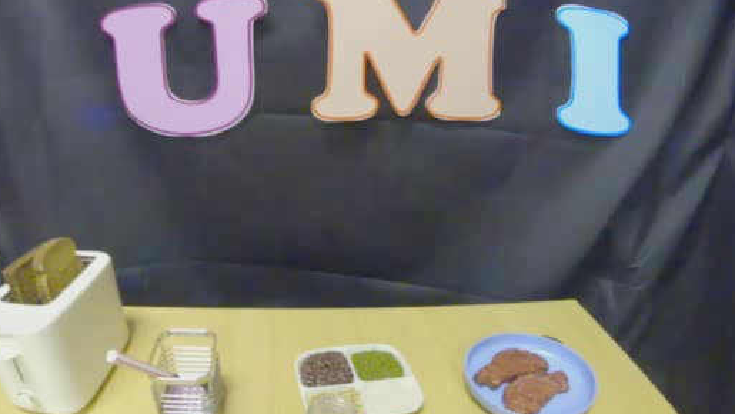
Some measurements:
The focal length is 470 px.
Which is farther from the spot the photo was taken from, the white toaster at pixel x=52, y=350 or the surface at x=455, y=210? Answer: The surface at x=455, y=210.
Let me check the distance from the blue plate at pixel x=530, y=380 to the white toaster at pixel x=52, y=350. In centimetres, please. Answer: 59.9 centimetres.
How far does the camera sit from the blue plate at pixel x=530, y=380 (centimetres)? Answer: 57.0 centimetres.
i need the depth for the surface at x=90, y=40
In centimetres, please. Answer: 68.2 centimetres.
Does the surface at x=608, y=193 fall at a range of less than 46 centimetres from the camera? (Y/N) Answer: N.
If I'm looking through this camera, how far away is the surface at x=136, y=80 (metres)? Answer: 0.722 metres.
